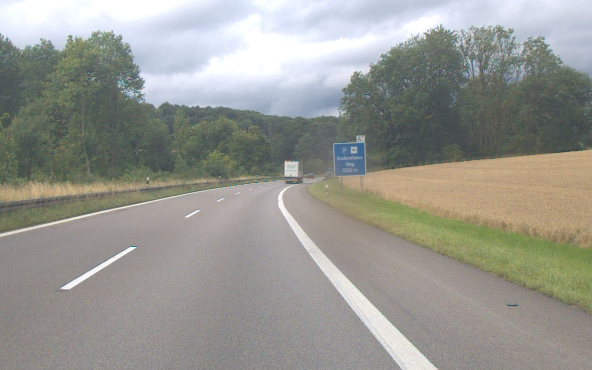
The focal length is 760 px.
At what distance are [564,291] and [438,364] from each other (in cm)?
436

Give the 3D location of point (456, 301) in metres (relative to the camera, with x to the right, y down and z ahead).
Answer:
(2.05, 1.42, 9.77)

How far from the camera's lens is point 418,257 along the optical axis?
48.7 ft

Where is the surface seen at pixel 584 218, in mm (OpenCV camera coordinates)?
(10691, 1160, 28752)

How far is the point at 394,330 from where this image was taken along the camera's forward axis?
7807mm

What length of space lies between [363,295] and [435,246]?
724 cm

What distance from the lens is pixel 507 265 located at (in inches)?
517

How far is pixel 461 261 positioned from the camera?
1441cm

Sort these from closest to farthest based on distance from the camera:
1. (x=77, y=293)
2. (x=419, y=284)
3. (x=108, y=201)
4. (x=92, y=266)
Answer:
(x=77, y=293), (x=419, y=284), (x=92, y=266), (x=108, y=201)

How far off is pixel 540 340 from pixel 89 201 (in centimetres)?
2595

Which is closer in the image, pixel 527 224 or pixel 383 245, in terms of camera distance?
pixel 383 245

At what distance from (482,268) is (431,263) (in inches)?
37.2

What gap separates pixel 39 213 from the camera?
2454 centimetres

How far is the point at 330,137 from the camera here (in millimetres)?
71780

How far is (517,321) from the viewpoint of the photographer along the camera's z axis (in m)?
8.38

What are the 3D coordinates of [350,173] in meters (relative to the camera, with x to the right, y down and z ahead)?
(5.14, -1.07, 71.95)

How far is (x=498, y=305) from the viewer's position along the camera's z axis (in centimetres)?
952

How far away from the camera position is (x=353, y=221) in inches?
1048

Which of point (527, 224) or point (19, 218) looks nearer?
point (19, 218)

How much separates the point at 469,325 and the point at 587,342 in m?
1.18

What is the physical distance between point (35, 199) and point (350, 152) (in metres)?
47.7

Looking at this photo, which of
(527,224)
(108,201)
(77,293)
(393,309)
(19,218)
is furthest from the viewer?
(108,201)

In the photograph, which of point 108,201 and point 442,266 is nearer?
point 442,266
